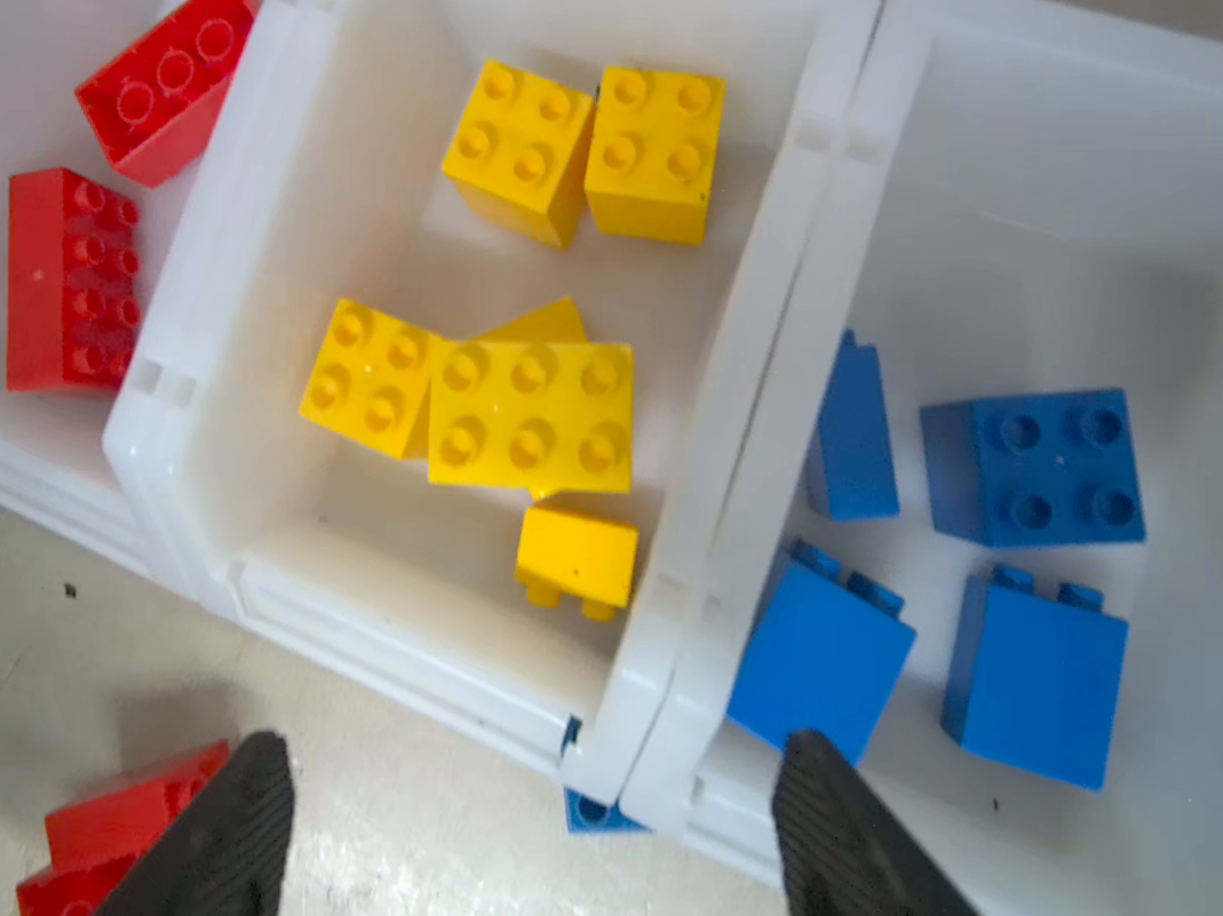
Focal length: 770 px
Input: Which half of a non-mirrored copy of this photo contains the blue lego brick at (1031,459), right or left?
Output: right
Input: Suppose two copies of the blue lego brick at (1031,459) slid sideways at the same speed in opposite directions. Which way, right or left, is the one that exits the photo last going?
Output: left
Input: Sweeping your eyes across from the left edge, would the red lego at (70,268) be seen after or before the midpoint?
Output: before
